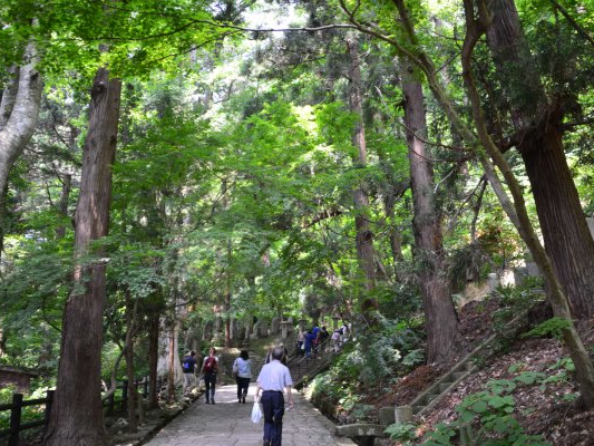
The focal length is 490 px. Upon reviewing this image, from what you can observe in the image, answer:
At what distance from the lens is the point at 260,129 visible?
1379 cm

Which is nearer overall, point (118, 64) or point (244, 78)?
point (118, 64)

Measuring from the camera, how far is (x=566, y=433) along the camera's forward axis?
14.1 feet

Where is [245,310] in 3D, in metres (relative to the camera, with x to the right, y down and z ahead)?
(-1.38, 2.35, 13.31)

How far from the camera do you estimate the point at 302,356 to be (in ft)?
85.1

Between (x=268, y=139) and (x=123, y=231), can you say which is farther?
(x=268, y=139)

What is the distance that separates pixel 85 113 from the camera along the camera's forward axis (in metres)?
17.5

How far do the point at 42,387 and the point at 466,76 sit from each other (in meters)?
18.1

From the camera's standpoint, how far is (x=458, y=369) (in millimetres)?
8832

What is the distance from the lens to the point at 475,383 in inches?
297

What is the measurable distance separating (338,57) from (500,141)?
945 centimetres

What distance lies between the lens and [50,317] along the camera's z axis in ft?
42.2

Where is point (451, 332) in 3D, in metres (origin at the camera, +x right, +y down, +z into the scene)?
(3.24, 2.29, 10.29)

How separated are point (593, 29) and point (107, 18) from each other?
24.1ft

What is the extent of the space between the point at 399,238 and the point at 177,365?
9.48 meters

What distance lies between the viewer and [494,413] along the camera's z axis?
223 inches

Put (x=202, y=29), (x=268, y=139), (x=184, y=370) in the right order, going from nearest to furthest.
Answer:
1. (x=202, y=29)
2. (x=268, y=139)
3. (x=184, y=370)

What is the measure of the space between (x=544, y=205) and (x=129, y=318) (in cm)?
865

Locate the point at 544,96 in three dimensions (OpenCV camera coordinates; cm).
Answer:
(312, -159, 618)

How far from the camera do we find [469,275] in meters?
8.56

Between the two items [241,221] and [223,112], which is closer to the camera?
[241,221]

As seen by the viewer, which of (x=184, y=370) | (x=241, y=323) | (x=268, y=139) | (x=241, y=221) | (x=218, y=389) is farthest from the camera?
(x=241, y=323)

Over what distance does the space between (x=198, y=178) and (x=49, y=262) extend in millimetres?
3830
